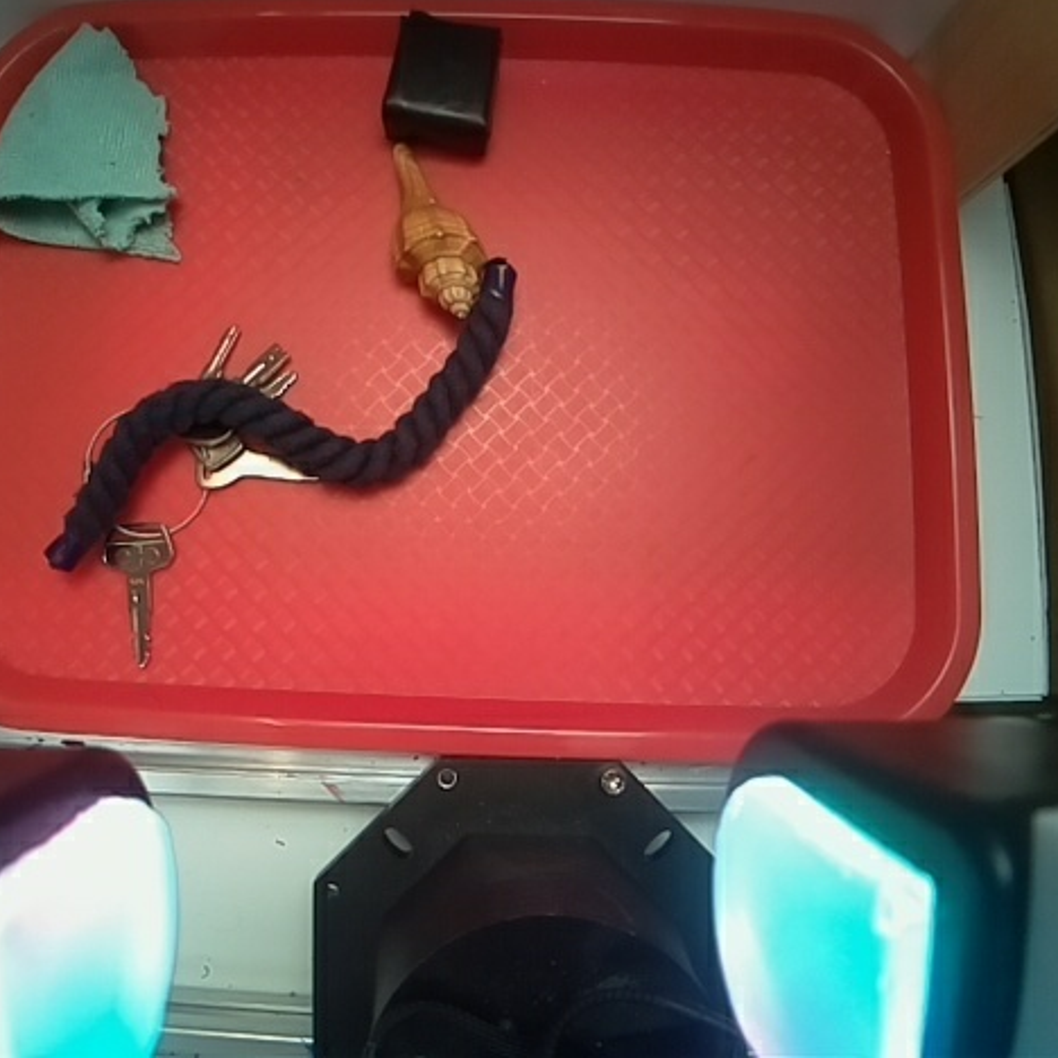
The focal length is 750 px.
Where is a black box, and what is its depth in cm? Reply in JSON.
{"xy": [441, 82], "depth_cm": 29.1}
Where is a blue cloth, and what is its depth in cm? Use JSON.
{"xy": [75, 154], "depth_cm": 29.2}
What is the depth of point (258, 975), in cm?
28.7
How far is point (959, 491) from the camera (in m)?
0.28
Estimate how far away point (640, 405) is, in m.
0.30
